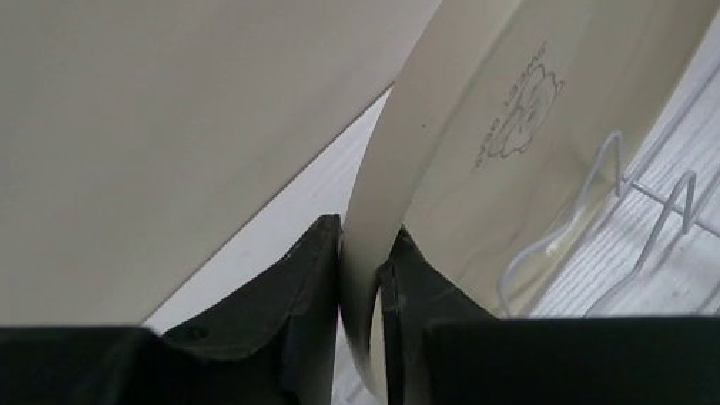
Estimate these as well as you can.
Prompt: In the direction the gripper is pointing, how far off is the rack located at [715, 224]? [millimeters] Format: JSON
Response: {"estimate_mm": 74}

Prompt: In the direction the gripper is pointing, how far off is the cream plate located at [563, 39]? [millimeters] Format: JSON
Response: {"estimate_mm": 48}

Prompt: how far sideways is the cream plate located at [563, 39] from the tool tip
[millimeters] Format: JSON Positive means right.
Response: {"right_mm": 59}

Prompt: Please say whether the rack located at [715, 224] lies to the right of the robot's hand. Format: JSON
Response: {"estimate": true}

